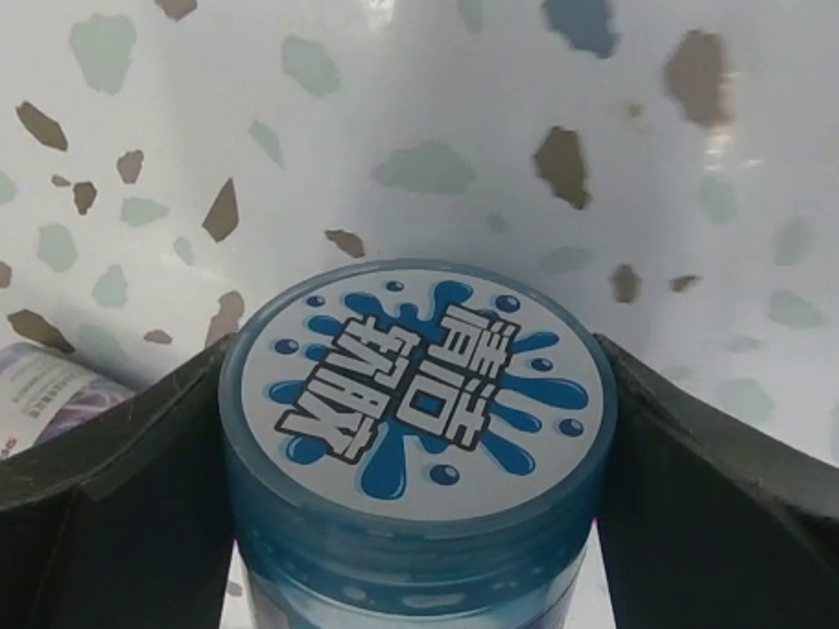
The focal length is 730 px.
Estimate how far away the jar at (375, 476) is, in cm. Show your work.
Actual span ≈ 5.3 cm
Edges: (229, 476), (600, 476)
Apparent span = 600 − 229 = 371 px
Distance from the camera = focal length × actual span ÷ apparent span = 730 × 5.3 ÷ 371 = 10.4 cm
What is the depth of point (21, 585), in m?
0.059
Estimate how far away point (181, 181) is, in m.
0.173
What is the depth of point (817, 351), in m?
0.162
